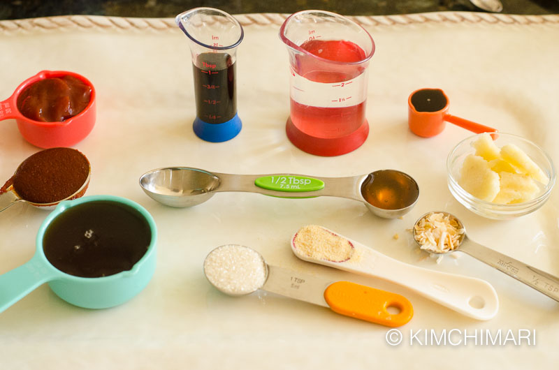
How far off is the glass bowl from whoever took this picture?
A: 219 mm
B: 476 mm
-> B
Taking depth into account, what's the distance between the white measuring spoon @ <411, 278> and the glass measuring beaker @ <327, 82>?
A: 65 mm
B: 33 mm
C: 127 mm
-> C
Camera-to-long metal measuring spoon @ <284, 188> range?
A: 284 mm
B: 831 mm
C: 486 mm
D: 166 mm
-> C
So how far away from us is the white measuring spoon @ <411, 278> in this picture?
A: 451 mm
B: 304 mm
-> A
Which is the far one, the glass measuring beaker @ <327, 82> or the spot at <554, 29>?
A: the spot at <554, 29>
B: the glass measuring beaker @ <327, 82>
-> A
